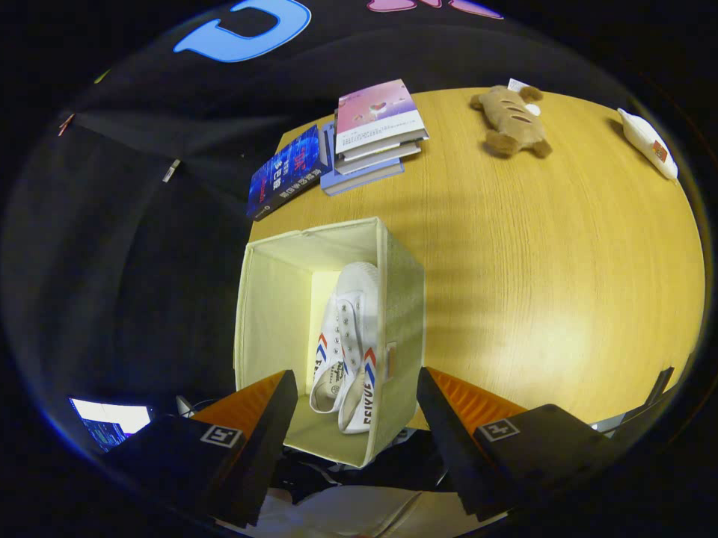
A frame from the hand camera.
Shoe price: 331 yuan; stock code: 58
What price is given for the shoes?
331 yuan
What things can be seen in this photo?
There are some books, an open storage box with white shoes in it, a brown plush toy, a white object at the table's edge, and two gripper jaws.
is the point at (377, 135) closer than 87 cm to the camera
Yes.
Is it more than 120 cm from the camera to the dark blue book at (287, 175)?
No.
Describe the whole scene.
A gripper with black and orange jaws is held over an open, pale box containing white canvas shoes. Behind the box, several books sit near the edge of a wooden table, with a brown plush toy and a white object farther to the right. Dark fabric fills much of the background.
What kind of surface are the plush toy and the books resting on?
They are on a light wood-coloured table.
